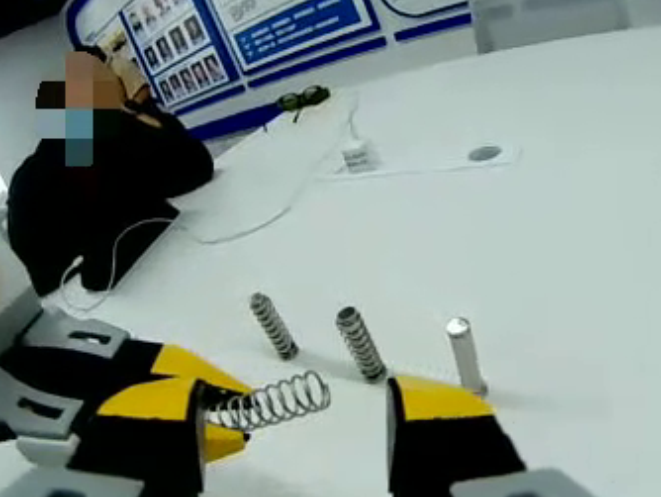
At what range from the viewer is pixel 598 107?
0.441 metres

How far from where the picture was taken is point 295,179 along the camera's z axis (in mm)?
645

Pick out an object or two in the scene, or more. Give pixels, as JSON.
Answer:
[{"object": "loose spring", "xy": [274, 400]}]

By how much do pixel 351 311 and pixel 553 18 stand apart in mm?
961

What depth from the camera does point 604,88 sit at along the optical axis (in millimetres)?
479

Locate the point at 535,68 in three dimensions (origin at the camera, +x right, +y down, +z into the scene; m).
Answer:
(0.399, -0.325, 0.670)

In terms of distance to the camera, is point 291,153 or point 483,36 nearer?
point 291,153

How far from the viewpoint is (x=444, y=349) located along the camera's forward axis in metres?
0.261

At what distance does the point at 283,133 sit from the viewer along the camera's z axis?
3.110 ft

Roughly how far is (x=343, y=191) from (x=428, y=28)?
1.912 meters

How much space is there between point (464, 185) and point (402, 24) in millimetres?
2030

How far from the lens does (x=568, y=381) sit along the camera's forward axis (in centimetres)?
19.8

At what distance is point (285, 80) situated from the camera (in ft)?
8.961

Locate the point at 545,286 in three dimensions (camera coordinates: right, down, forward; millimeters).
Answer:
(151, 31, 266)

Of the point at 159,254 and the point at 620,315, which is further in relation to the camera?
the point at 159,254

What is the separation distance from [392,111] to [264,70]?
232.6 cm

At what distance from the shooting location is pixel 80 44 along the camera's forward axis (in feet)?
12.239

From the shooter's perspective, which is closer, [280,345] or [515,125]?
[280,345]
